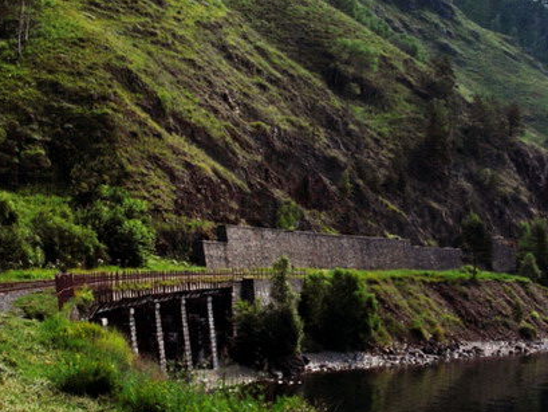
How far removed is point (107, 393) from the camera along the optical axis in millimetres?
21416

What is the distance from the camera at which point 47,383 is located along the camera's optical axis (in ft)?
68.5

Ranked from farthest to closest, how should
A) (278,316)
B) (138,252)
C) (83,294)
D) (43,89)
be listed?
(43,89) > (138,252) > (278,316) > (83,294)

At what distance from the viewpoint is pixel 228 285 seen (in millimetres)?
56529

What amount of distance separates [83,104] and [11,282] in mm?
36864

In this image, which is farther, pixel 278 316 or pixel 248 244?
pixel 248 244

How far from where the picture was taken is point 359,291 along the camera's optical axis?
61.5 metres

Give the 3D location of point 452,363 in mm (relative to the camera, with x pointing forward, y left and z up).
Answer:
(64398, -12890, -11402)

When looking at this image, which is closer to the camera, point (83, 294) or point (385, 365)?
point (83, 294)

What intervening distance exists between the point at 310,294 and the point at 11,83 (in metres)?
36.7

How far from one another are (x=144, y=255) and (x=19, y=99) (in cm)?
2097

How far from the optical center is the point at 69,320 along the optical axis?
1325 inches

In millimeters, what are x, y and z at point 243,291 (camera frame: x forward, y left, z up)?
(57707, 1752, -5366)

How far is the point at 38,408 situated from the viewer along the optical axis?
16.9 meters

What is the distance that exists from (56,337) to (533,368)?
43.0 m

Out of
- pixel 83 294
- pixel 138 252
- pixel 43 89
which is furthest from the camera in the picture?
pixel 43 89

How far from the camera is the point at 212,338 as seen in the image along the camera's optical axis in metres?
53.5

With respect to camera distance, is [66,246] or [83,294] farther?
[66,246]

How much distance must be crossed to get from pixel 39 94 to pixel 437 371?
43.2m

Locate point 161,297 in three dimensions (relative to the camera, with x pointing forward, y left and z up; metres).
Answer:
(47.89, 5.53, -4.66)

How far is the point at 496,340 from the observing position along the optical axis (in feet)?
248

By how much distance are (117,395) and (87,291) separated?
863 inches

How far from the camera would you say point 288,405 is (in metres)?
22.3
